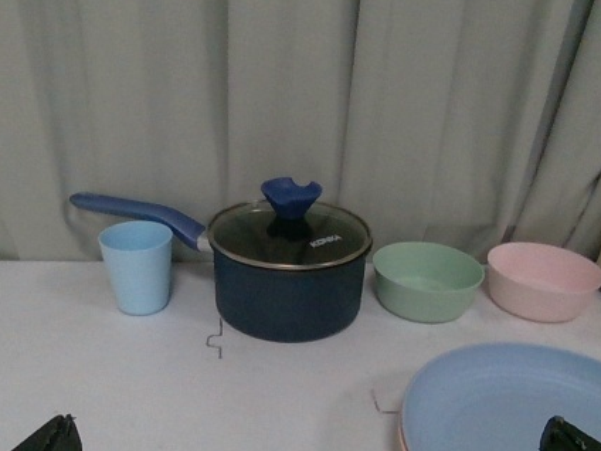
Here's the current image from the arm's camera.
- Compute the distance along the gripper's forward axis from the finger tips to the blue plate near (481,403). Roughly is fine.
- 29 centimeters
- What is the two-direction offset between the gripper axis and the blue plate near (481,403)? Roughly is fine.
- 19 centimeters to the right; 24 centimeters down
